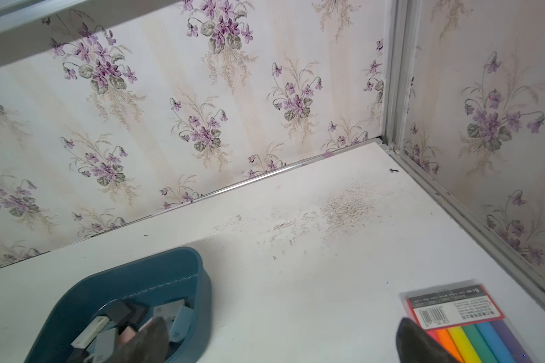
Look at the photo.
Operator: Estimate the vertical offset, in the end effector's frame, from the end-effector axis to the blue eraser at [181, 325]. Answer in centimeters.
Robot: 21.6 cm down
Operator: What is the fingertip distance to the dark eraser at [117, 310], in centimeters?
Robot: 40.2 cm
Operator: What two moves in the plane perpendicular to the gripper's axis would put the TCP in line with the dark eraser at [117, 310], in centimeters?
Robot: 26.5 cm to the left and 23.0 cm down
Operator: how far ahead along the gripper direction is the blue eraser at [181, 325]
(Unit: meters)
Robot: 0.161 m
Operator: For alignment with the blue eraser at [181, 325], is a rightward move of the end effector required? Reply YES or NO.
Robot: NO
